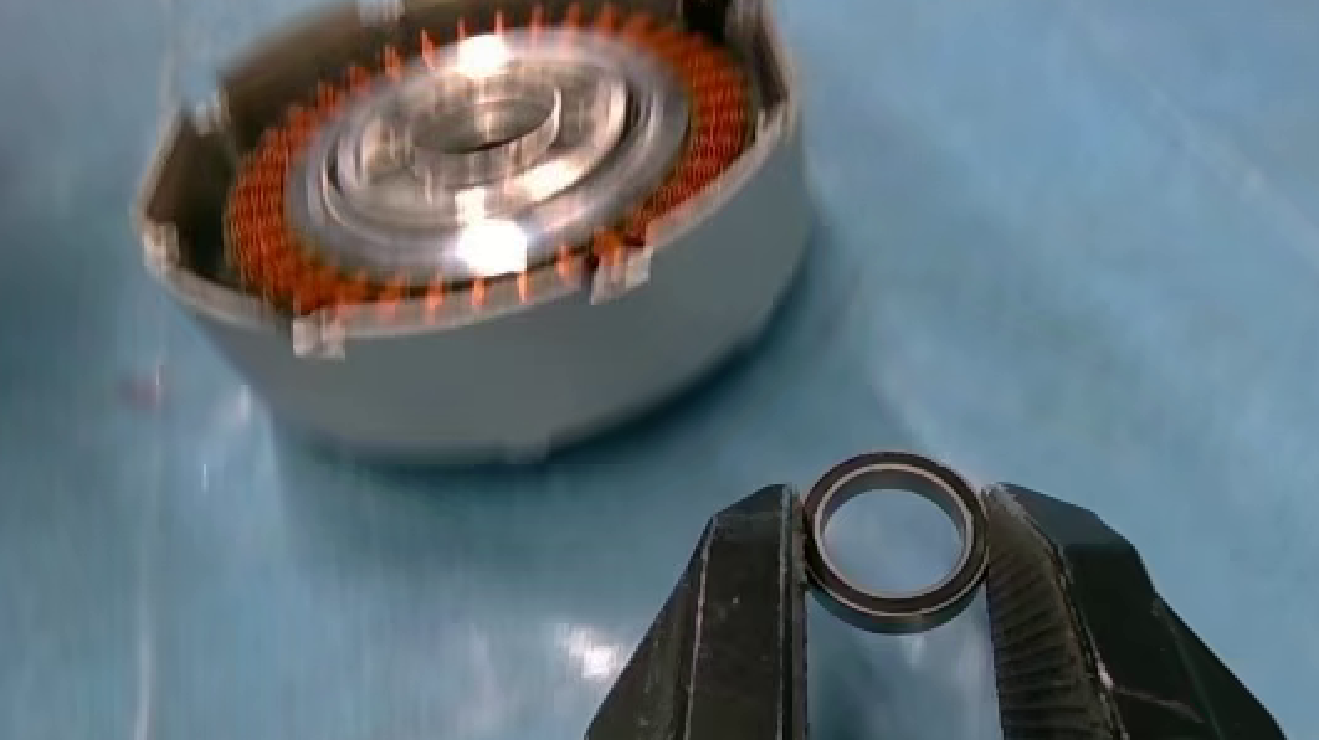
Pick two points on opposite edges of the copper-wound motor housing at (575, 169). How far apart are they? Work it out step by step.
Actual size ≈ 8.9 cm
Edges: (204, 332), (791, 75)
Size in pixels = √((791 - 204)² + (332 - 75)²) = 641 px
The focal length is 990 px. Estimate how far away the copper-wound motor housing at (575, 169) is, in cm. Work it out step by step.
Depth = focal length · actual size / size in pixels = 990 · 8.9 / 641 = 13.7 cm
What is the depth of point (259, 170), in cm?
15.4
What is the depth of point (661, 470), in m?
0.14
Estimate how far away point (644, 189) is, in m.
0.14
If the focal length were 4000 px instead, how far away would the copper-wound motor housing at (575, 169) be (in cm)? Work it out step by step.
Depth = focal length · actual size / size in pixels = 4000 · 8.9 / 641 = 55.5 cm
